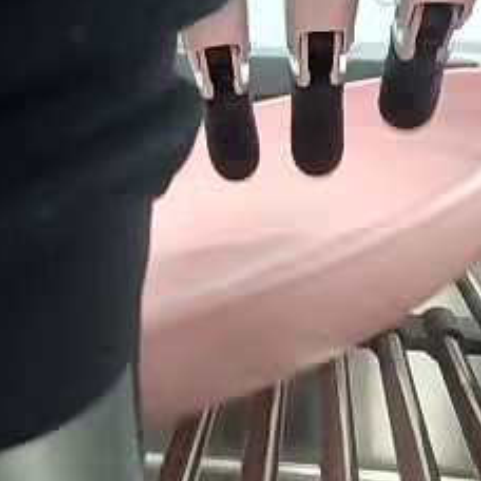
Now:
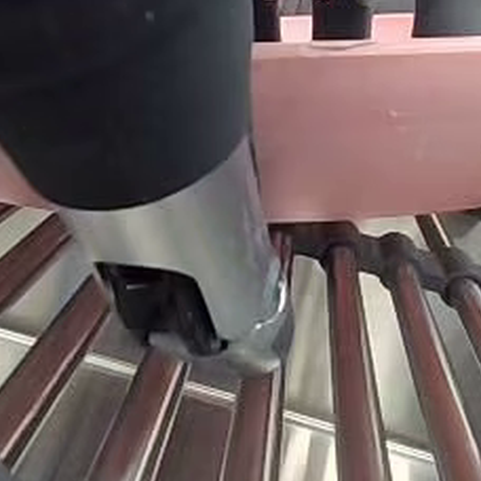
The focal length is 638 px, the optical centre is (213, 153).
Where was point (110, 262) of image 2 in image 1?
on the gripper
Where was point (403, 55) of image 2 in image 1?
moved
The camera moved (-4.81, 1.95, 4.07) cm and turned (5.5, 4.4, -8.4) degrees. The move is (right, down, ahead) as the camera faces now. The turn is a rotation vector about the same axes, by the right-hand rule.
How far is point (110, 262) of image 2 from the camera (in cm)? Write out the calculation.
Match in image 1: it moves with the camera, so can't triangulate
Estimated depth ≈ 6.8 cm
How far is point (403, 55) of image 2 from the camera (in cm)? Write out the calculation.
Match in image 1: it moved, so can't triangulate
Estimated depth ≈ 7.8 cm
